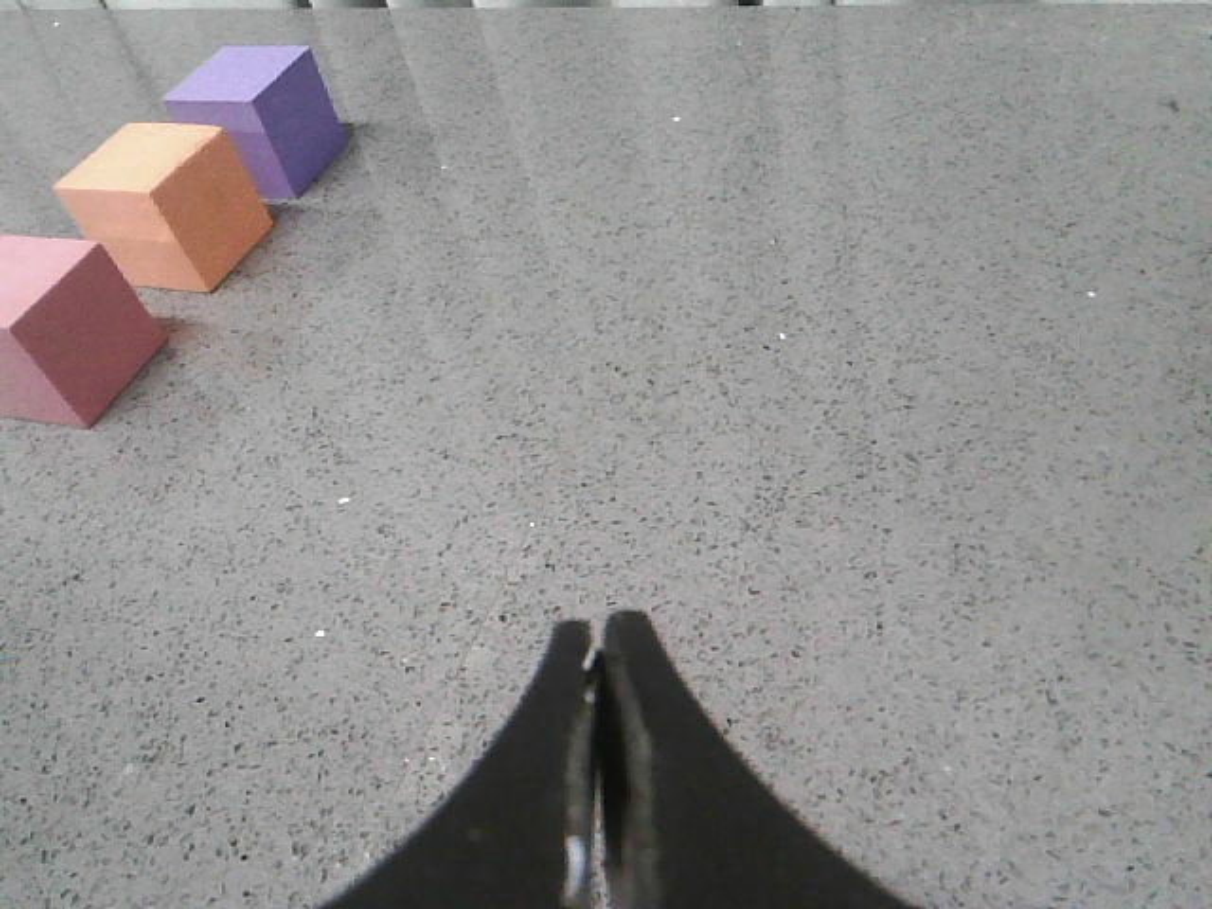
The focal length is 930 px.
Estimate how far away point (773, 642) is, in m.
0.29
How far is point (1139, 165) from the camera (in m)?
0.42
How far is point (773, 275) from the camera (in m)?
0.41
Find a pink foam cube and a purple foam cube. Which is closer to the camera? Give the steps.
Pink foam cube: pixel (78, 332), depth ≈ 40.8 cm
Purple foam cube: pixel (262, 93), depth ≈ 49.3 cm
Depths: 40.8 < 49.3
Closer to the camera: pink foam cube
